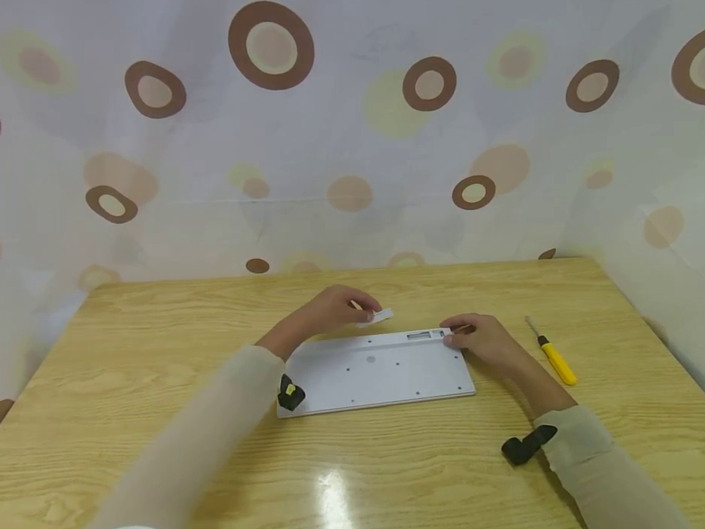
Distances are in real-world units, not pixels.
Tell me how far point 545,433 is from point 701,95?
1.707ft

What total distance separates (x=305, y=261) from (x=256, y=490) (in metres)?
0.407

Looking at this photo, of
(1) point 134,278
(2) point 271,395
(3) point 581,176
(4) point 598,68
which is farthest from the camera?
(1) point 134,278

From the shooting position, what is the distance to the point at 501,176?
1.992 ft

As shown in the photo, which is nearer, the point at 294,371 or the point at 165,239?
the point at 294,371

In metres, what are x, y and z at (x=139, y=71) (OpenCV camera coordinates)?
(-0.256, -0.259, 0.468)

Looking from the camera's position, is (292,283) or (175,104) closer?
(175,104)

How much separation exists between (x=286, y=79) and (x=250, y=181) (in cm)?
17.9

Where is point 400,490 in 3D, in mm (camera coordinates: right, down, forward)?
(57, 294, 435)

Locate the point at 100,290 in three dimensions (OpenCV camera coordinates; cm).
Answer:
(-46.9, 5.4, 73.0)

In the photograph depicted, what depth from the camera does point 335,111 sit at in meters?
0.523

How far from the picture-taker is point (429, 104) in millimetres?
518

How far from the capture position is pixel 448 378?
540mm

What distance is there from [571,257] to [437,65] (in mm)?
509

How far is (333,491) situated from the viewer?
44.1cm

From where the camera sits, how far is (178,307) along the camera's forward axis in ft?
2.295

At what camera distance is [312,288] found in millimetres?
727

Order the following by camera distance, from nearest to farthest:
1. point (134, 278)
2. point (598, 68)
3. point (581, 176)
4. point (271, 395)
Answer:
1. point (271, 395)
2. point (598, 68)
3. point (581, 176)
4. point (134, 278)

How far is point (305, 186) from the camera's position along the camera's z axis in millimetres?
607

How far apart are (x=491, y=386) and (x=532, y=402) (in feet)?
0.229

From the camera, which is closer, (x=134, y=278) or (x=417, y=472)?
(x=417, y=472)

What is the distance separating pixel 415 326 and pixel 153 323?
45.6cm

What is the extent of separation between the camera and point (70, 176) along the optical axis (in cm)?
57.5
